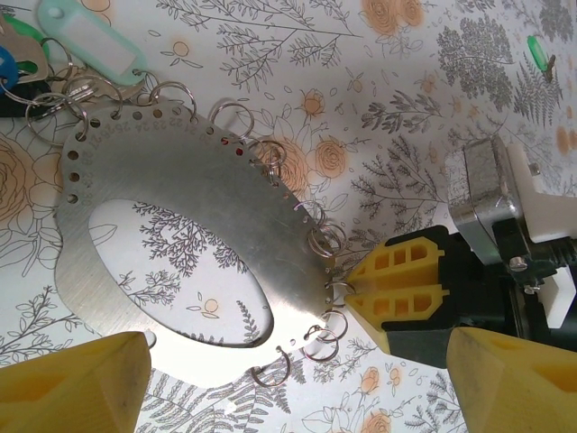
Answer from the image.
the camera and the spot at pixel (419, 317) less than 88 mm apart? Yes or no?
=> no
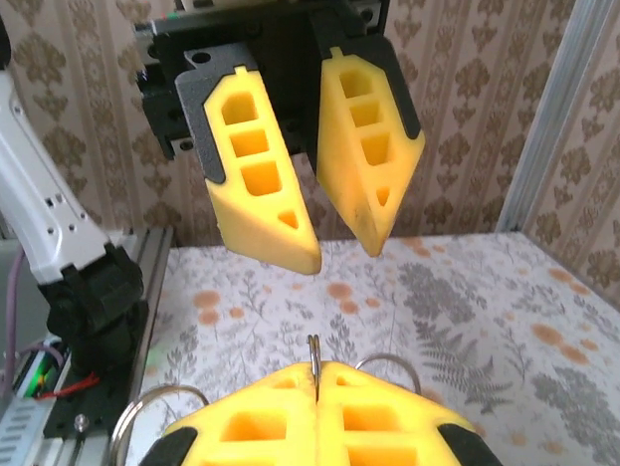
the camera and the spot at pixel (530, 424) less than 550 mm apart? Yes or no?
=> yes
